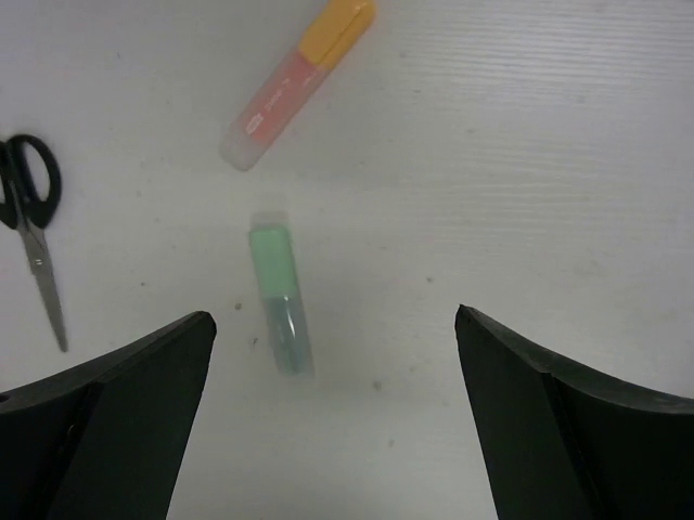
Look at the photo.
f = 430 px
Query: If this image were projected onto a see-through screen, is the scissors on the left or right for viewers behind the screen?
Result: Right.
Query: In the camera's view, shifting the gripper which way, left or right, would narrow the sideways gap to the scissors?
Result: Left.
